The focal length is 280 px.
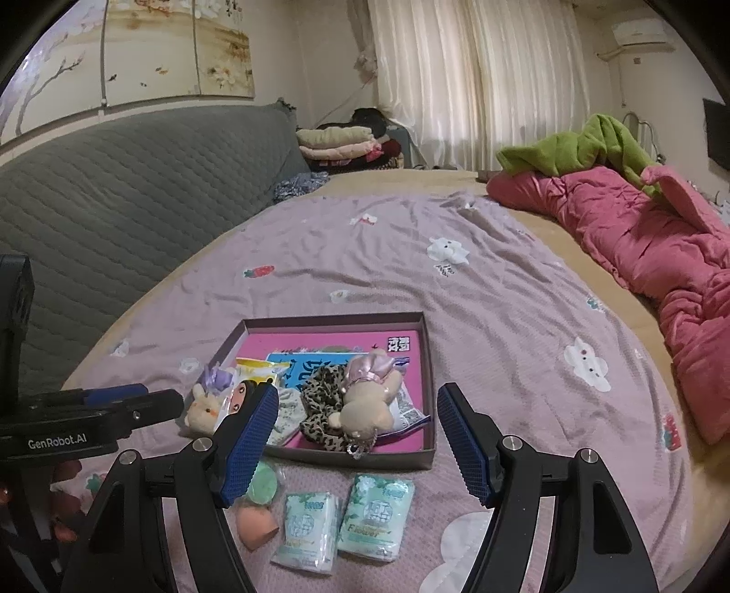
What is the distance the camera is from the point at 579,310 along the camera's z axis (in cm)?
38.6

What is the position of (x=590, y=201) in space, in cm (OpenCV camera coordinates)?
(67.4, -32.7, 57.0)

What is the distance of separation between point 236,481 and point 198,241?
0.996m

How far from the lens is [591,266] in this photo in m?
0.518

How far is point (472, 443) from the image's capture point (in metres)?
0.077

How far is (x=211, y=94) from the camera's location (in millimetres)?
1008

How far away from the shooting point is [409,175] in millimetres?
1418

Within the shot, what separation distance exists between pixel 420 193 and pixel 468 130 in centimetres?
180.0

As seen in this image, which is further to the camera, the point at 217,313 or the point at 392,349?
the point at 217,313

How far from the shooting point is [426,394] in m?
0.306

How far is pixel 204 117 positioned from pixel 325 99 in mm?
1854

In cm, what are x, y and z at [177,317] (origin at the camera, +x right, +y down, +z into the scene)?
(-38.9, 0.9, 51.0)

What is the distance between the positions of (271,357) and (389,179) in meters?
1.253

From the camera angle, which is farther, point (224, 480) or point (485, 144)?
point (485, 144)

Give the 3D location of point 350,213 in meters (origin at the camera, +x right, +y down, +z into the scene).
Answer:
(-0.030, -0.317, 0.859)

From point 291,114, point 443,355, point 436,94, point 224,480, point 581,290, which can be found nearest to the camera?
point 224,480

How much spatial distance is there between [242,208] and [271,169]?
1.233 feet

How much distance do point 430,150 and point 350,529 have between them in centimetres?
286.8

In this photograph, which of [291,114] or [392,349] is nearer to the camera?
[392,349]

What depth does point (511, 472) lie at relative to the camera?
61mm

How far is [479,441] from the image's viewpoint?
0.075 m

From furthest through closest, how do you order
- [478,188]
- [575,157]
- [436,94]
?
[436,94] → [478,188] → [575,157]

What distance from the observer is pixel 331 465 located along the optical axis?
251 millimetres
